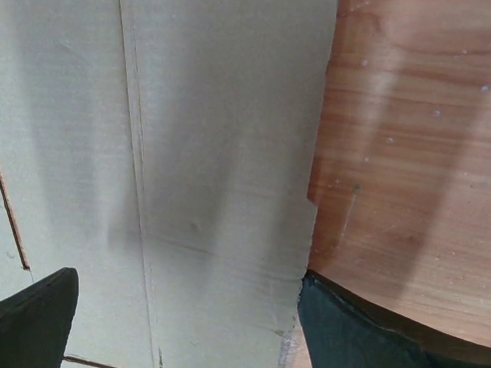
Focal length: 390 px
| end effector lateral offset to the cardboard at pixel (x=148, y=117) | left: 0.8 centimeters |
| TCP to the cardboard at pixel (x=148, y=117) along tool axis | 3.4 centimeters |
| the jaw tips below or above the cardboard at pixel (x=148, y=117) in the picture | below |
